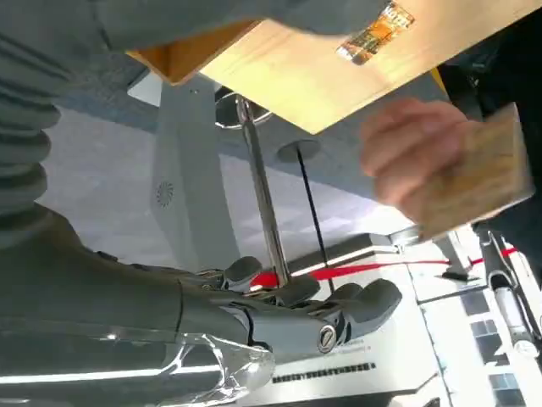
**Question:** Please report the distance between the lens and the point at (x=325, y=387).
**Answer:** Around 4.87m

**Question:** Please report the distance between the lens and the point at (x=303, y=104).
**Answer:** Around 0.53m

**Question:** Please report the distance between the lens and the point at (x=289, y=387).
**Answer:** Around 5.12m

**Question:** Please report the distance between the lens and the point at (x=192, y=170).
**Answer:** Around 1.29m

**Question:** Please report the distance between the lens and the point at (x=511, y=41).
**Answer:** Around 0.66m

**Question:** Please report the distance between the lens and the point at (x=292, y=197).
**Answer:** Around 3.01m

